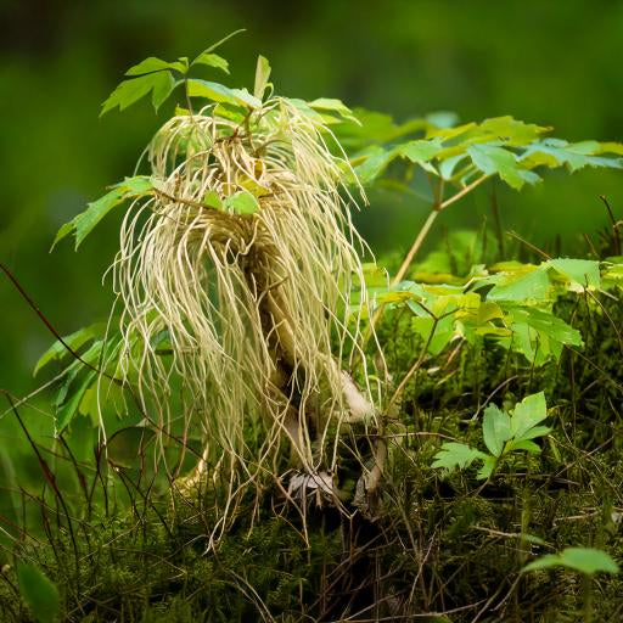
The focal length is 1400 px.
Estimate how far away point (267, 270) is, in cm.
74.6
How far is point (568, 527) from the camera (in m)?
0.71
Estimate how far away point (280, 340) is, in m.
0.75
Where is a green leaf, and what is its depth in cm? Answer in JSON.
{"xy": [104, 208], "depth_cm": 72.2}
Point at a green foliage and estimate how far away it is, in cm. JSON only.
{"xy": [499, 437], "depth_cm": 70.0}
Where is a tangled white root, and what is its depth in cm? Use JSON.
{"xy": [245, 295], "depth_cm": 74.6}
